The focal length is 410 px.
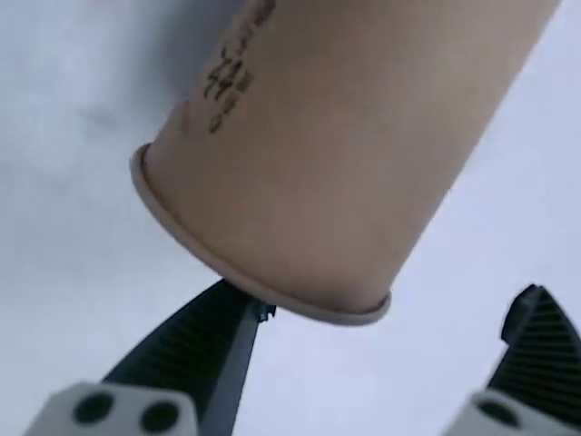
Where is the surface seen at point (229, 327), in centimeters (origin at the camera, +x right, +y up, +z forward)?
(-1.7, -2.7, 10.2)

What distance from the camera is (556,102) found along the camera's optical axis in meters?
0.155

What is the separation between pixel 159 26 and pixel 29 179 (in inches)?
2.79

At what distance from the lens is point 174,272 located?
169 millimetres

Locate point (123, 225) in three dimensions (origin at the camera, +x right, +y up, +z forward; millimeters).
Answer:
(-67, -3, 157)

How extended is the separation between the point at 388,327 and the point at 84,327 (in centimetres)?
13.7

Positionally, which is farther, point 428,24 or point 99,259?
point 99,259

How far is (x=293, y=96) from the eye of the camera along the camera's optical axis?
0.264ft

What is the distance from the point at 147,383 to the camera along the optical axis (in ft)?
0.270

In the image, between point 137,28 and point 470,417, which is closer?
point 470,417

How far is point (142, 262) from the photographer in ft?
0.543

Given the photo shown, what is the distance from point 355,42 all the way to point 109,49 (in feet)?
0.292

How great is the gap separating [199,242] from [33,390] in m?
0.163

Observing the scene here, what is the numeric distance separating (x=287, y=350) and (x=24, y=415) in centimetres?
13.3

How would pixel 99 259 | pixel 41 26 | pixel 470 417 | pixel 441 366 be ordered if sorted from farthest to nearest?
1. pixel 441 366
2. pixel 99 259
3. pixel 41 26
4. pixel 470 417

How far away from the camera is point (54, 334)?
177 millimetres

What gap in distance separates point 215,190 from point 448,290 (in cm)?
14.0

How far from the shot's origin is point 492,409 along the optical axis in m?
0.073

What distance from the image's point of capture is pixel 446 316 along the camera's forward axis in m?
0.197

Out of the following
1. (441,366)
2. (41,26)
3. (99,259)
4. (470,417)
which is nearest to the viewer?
(470,417)

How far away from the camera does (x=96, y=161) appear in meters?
0.144

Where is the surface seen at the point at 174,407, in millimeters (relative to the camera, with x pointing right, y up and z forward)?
(-22, -34, 74)

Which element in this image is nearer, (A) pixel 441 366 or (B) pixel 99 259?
(B) pixel 99 259
